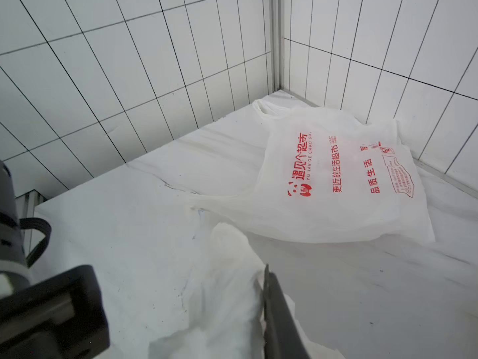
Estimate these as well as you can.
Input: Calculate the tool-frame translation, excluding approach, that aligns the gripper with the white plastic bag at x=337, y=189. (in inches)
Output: 6.0 in to the right, 5.6 in down
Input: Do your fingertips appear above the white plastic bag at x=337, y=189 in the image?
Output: no
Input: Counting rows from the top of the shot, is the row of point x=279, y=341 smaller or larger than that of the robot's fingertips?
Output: larger
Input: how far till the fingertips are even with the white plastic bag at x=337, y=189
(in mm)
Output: 286 mm
